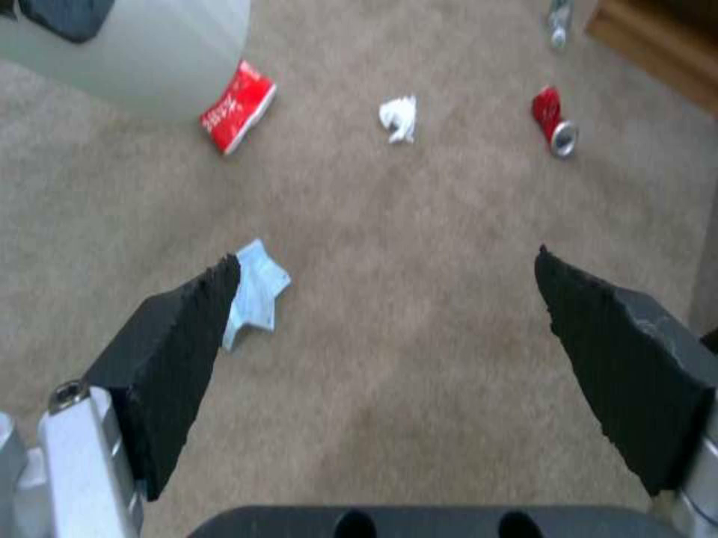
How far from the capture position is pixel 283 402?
457mm

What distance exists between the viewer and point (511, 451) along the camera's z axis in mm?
478

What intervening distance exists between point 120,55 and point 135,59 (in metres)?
0.01

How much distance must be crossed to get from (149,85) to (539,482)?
566 mm

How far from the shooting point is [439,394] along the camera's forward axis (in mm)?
496

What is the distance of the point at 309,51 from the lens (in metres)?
0.80

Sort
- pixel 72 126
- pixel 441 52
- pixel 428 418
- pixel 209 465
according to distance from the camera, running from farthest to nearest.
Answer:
1. pixel 441 52
2. pixel 72 126
3. pixel 428 418
4. pixel 209 465

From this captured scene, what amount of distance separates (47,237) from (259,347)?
315 mm

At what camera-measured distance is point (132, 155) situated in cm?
58.6

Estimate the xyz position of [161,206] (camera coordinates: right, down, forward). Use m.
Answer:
(-0.301, -0.073, 0.552)

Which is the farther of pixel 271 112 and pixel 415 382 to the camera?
pixel 271 112

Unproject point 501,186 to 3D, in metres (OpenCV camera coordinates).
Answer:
(0.276, -0.123, 0.711)

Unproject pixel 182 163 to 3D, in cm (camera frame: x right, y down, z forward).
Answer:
(-29.0, -13.2, 59.7)

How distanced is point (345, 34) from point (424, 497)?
762 mm

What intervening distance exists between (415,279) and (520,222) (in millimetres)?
246

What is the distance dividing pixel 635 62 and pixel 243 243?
1.17 metres

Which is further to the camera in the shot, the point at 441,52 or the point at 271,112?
the point at 441,52

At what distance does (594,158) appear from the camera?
802 millimetres

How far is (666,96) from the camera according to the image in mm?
981

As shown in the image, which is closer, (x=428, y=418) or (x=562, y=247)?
(x=428, y=418)

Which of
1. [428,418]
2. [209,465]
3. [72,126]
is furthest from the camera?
[72,126]

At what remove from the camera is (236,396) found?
0.45 meters

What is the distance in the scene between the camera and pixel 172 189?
57.0 cm
